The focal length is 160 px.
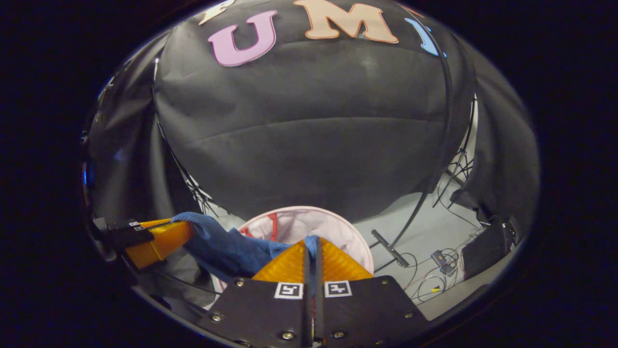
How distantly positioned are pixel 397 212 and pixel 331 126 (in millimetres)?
882

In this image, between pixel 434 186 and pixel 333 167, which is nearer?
pixel 333 167

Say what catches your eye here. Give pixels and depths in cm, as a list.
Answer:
- round pale-pink fabric laundry hamper (338, 226): 40.8 cm

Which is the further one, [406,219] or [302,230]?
[406,219]

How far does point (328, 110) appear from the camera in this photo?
464 mm

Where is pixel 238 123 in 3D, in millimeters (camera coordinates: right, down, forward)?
(-264, -223, 492)

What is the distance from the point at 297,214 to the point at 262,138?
12.81 inches

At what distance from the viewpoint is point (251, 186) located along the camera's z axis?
660 mm

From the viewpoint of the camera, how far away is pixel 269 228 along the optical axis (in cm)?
42.7

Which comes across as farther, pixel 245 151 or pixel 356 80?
pixel 245 151

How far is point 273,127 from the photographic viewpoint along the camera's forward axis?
1.649 ft

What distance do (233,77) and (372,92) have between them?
0.487 metres

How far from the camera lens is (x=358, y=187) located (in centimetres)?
68.2

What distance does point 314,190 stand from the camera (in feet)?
2.216

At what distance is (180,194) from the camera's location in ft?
1.850

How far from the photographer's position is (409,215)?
929 millimetres

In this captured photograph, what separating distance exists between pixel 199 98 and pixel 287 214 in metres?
0.619

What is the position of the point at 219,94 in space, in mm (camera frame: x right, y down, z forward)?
(-339, -351, 419)
